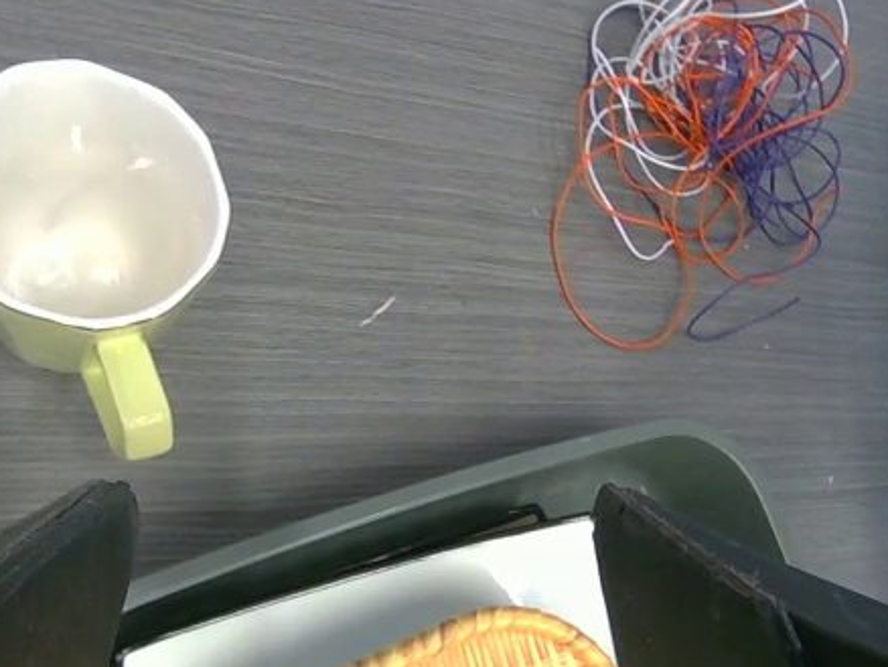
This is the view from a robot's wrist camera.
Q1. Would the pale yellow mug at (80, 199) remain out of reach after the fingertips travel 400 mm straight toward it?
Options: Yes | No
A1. No

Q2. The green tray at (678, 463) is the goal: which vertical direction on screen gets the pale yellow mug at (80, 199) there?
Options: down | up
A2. down

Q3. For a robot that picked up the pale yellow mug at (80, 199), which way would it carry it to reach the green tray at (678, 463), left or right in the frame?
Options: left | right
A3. right

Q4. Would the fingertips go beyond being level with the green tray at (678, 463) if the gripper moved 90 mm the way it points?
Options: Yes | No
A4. No

